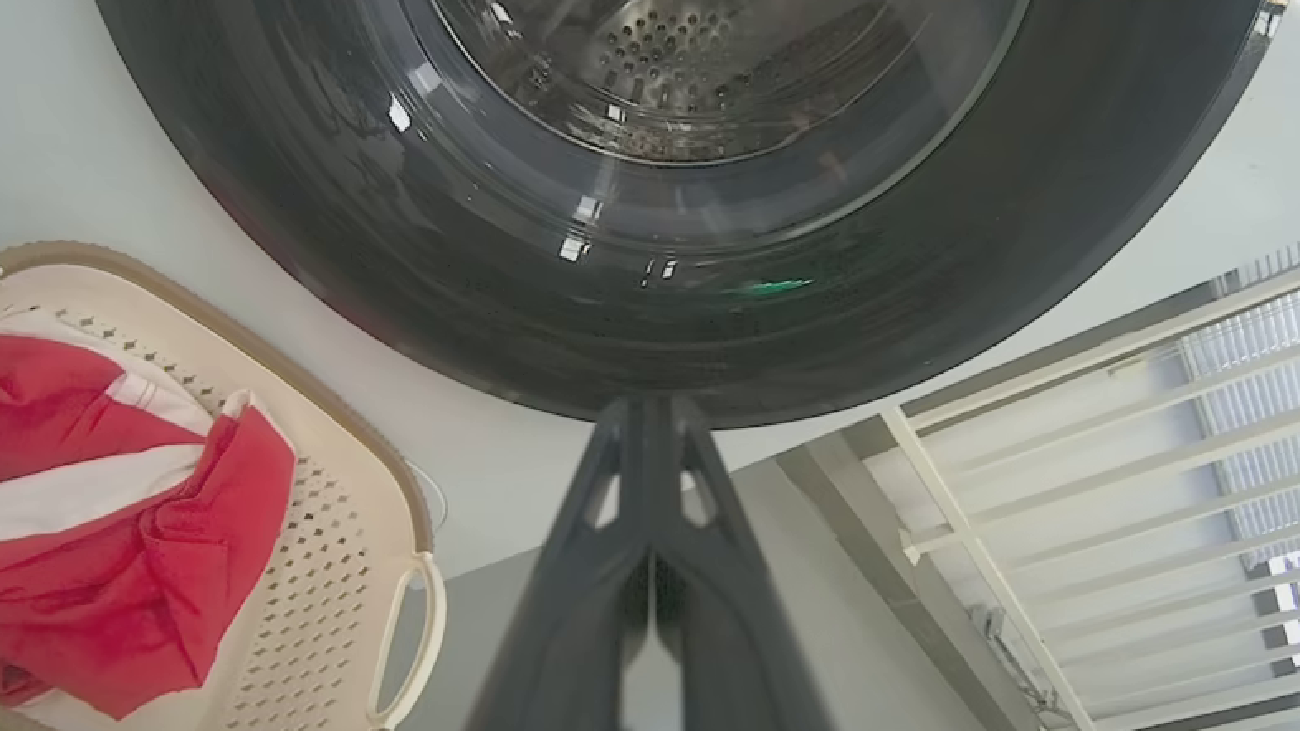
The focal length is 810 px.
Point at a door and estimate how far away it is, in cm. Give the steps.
Pixel: (252, 123)
Edge pixels: (129, 69), (1254, 69)
Size in the image = 1254 − 129 = 1125 px
Physical size ≈ 49.1 cm
Distance = focal length × physical size ÷ size in the image = 810 × 49.1 ÷ 1125 = 35.4 cm
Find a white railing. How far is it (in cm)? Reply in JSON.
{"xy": [1181, 503], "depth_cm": 161.6}
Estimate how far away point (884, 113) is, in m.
0.408
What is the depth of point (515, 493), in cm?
56.7
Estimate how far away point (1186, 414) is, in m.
1.504
